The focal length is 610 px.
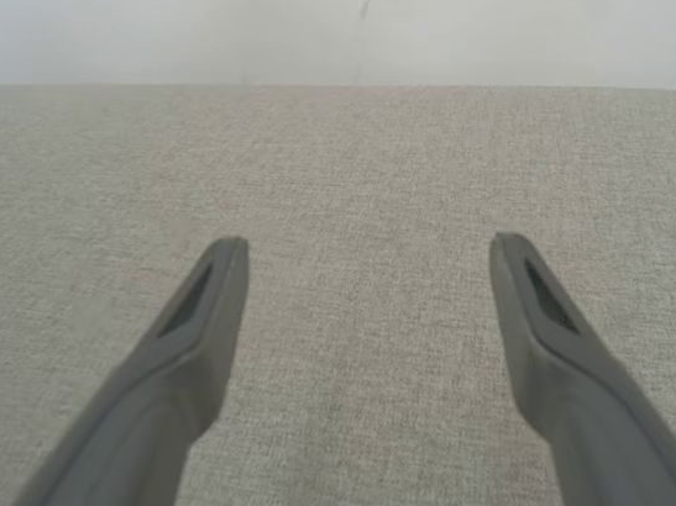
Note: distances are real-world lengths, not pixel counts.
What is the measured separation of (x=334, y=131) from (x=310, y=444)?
180mm

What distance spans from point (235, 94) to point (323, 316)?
209 mm

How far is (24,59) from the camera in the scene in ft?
1.95

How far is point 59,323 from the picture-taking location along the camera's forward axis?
0.21 meters

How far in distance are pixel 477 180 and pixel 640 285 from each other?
0.272 ft

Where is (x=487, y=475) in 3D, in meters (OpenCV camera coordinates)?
(0.038, 0.056, 0.151)

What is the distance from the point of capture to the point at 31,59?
592 mm

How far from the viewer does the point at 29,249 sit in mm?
246

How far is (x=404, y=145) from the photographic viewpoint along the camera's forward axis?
28.3cm

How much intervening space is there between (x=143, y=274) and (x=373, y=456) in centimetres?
11.4

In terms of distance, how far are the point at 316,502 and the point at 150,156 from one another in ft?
0.66

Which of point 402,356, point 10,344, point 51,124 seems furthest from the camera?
point 51,124

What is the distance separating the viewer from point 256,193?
0.26 metres

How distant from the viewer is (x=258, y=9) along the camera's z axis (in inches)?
19.63

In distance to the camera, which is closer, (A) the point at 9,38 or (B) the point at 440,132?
(B) the point at 440,132

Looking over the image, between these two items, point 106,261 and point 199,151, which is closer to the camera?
point 106,261

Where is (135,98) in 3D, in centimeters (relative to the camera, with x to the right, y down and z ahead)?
(-12.2, -9.5, 37.3)

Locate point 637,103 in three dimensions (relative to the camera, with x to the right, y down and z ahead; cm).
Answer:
(15.9, -8.0, 30.3)

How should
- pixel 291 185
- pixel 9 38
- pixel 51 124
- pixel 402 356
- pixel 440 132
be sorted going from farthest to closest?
pixel 9 38 > pixel 51 124 > pixel 440 132 > pixel 291 185 > pixel 402 356

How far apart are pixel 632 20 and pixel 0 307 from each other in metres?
0.44

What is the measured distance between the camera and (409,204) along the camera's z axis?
23.9cm

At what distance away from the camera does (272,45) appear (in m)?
0.52

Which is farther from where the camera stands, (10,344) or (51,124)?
(51,124)
